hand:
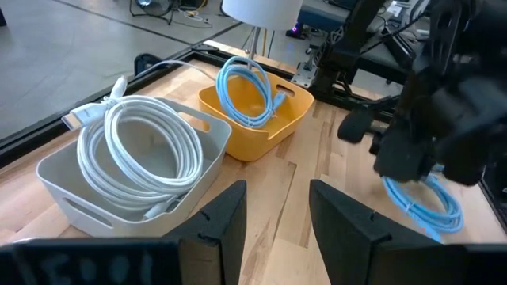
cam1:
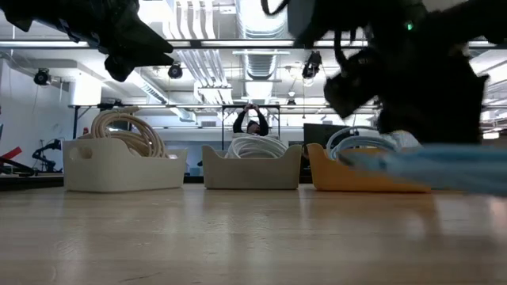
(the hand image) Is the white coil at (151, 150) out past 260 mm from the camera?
Yes.
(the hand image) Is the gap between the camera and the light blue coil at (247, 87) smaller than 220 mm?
No.
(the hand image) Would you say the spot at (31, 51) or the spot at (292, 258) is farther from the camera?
The spot at (31, 51).
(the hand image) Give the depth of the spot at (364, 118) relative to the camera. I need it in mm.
396 mm.
